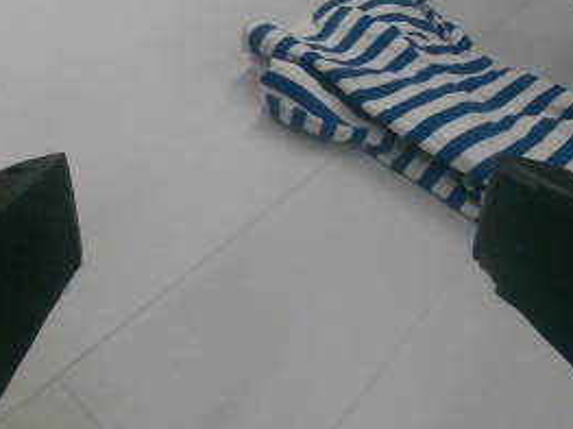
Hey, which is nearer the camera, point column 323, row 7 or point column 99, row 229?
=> In the comparison between point column 323, row 7 and point column 99, row 229, the closer to the camera is point column 99, row 229.
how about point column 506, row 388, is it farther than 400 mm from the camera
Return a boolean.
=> False
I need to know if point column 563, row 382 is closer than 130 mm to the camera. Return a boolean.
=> False
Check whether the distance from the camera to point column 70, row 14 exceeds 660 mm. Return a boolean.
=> False
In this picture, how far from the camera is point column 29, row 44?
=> From the viewpoint of this photo, point column 29, row 44 is 294 mm away.
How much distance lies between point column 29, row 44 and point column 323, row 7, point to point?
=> Point column 29, row 44 and point column 323, row 7 sit about 205 mm from each other.
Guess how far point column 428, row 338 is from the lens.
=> Seen from the camera, point column 428, row 338 lies at a depth of 222 mm.
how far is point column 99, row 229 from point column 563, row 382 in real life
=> A straight line from point column 563, row 382 to point column 99, row 229 would be 226 mm long.
